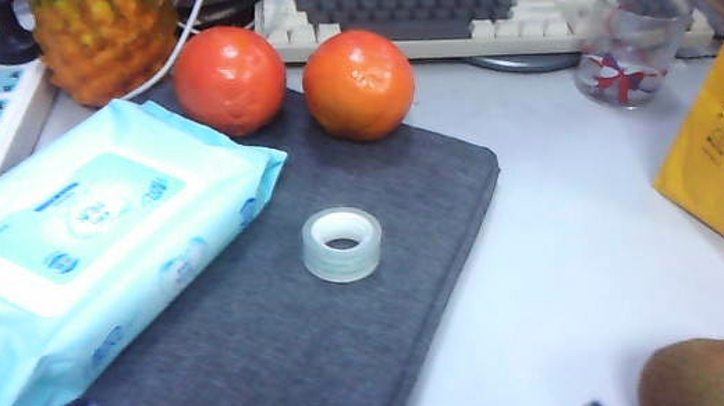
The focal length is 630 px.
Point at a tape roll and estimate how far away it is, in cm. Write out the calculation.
Pixel: (341, 235)
Opposite edges: (302, 244), (379, 244)
Span in the image = 379 - 302 = 77 px
Actual span ≈ 4.4 cm
Distance from the camera = focal length × actual span / span in the image = 630 × 4.4 / 77 = 36.0 cm
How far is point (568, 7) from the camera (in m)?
0.62
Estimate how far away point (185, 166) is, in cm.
36.8
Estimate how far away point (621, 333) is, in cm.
37.4
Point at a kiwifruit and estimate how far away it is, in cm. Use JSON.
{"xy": [713, 398], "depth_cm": 28.8}
